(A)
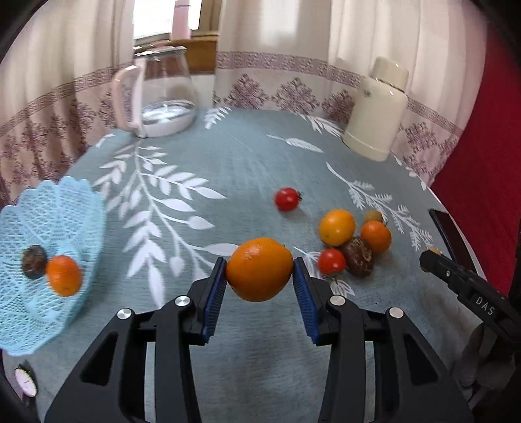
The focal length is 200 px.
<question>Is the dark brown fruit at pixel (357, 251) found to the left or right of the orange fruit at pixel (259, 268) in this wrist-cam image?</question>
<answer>Right.</answer>
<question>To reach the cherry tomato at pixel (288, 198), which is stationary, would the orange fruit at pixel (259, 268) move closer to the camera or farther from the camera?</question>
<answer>Farther.</answer>
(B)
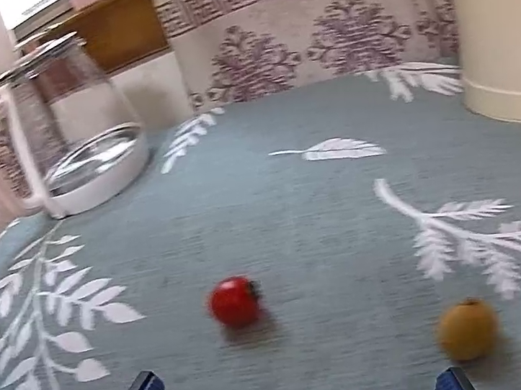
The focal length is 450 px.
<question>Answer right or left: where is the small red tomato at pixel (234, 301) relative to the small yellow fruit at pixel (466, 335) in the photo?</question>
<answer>Left.</answer>
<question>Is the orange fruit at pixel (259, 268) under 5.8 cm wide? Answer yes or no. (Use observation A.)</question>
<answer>Yes.</answer>
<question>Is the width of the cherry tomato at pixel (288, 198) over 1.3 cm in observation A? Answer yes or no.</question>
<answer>Yes.</answer>
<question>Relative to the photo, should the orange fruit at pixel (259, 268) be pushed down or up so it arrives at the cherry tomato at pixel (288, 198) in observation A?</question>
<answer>Up.</answer>
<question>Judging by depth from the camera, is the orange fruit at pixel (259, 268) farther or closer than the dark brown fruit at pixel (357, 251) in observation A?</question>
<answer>Closer.</answer>
